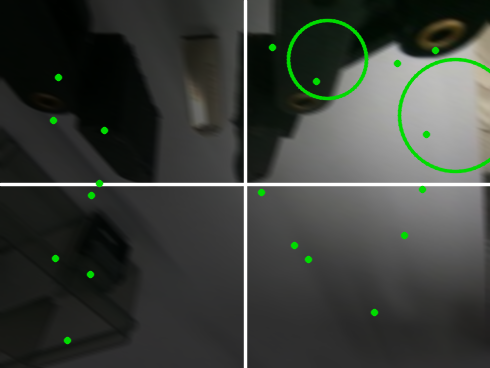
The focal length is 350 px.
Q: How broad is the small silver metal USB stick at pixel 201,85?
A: 13 mm
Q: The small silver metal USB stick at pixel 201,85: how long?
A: 38 mm
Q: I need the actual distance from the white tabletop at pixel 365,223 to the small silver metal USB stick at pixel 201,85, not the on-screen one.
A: 111 mm
